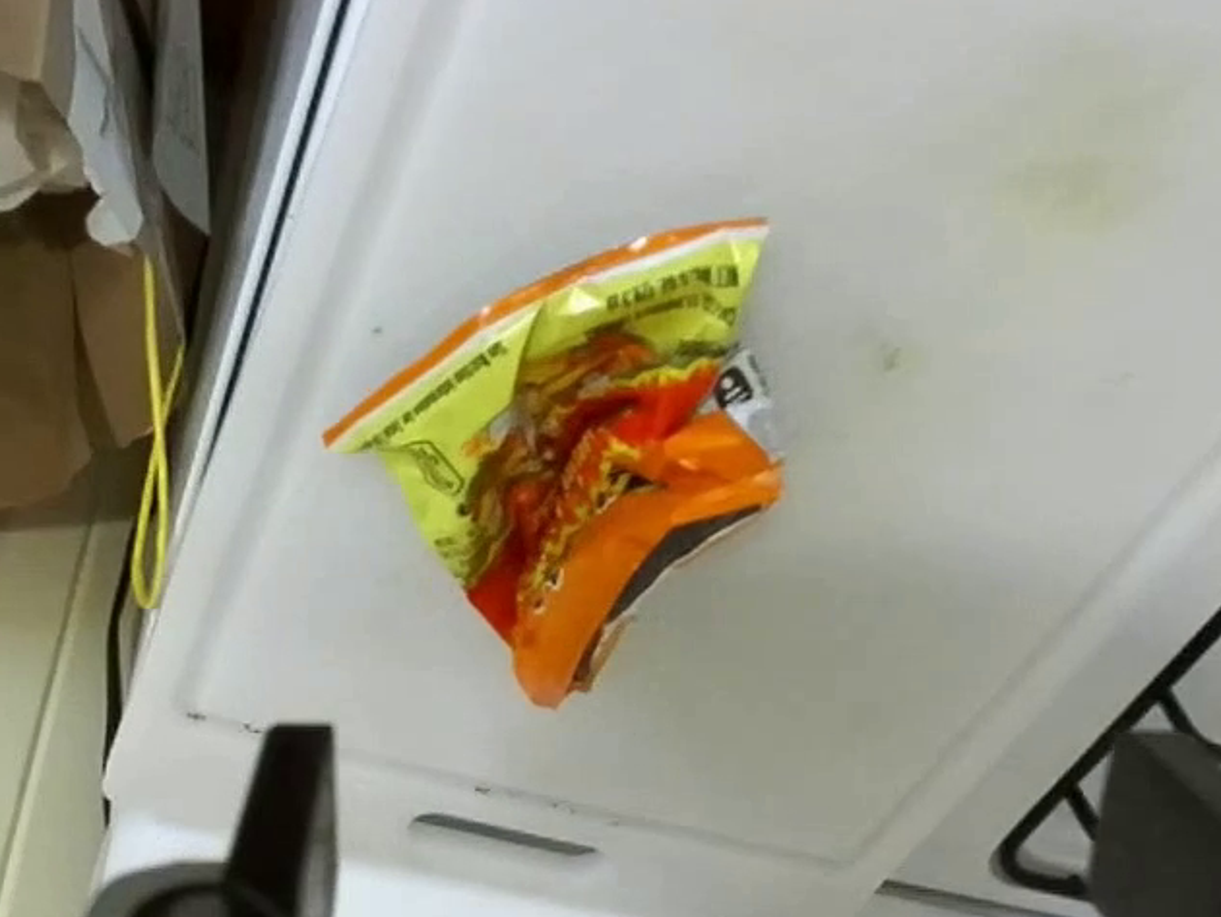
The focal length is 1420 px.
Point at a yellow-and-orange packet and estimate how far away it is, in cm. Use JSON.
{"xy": [564, 433], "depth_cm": 38.5}
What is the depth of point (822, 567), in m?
0.429
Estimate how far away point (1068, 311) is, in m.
0.374
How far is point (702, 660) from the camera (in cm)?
45.4
